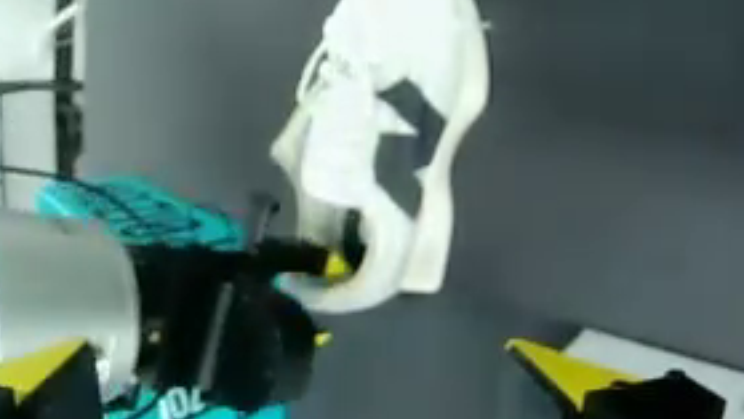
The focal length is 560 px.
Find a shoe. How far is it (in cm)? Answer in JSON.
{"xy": [393, 89], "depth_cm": 38.1}
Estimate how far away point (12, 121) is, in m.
2.955
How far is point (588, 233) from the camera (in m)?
0.339
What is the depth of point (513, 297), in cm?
38.5
